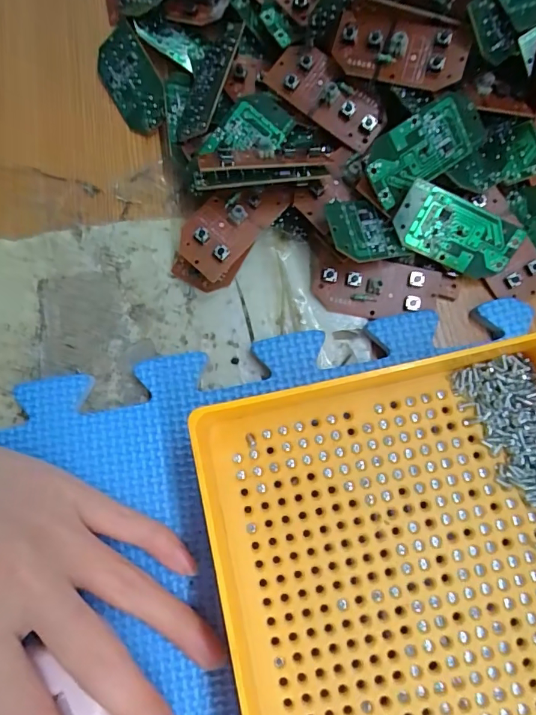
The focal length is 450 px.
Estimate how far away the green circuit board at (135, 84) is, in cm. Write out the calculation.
Edge pixels: (107, 38), (158, 128)
Real size ~ 5.7 cm
Size in the image = sqrt((158 - 107)**2 + (128 - 38)**2) = 103 px
Distance = focal length * real size / size in the image = 450 * 5.7 / 103 = 24.9 cm
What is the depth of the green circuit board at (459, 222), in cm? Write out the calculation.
Edge pixels: (399, 207), (510, 261)
Real size ~ 5.8 cm
Size in the image = sqrt((510 - 399)**2 + (261 - 207)**2) = 123 px
Distance = focal length * real size / size in the image = 450 * 5.8 / 123 = 21.2 cm
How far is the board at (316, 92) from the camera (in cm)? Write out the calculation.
Edge pixels: (279, 57), (380, 133)
Real size ~ 6.2 cm
Size in the image = sqrt((380 - 279)**2 + (133 - 57)**2) = 126 px
Distance = focal length * real size / size in the image = 450 * 6.2 / 126 = 22.1 cm
